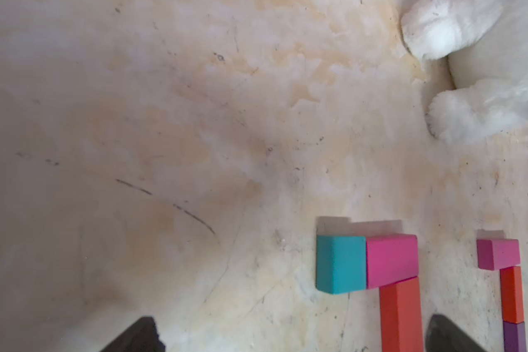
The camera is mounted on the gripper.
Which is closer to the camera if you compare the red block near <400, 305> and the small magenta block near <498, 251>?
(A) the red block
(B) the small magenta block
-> A
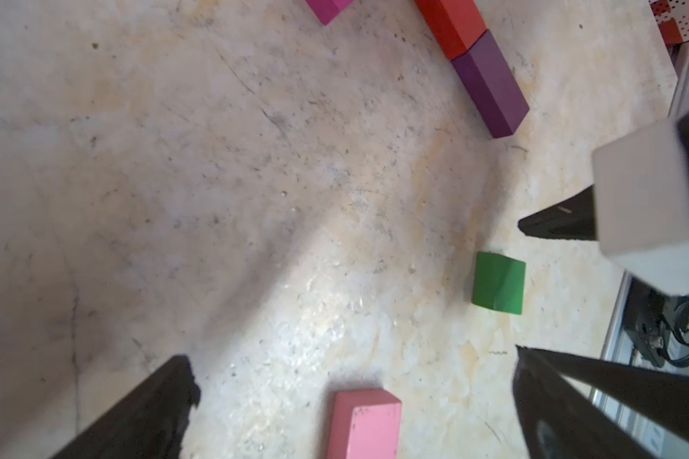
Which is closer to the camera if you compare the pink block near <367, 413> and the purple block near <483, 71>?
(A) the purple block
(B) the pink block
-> B
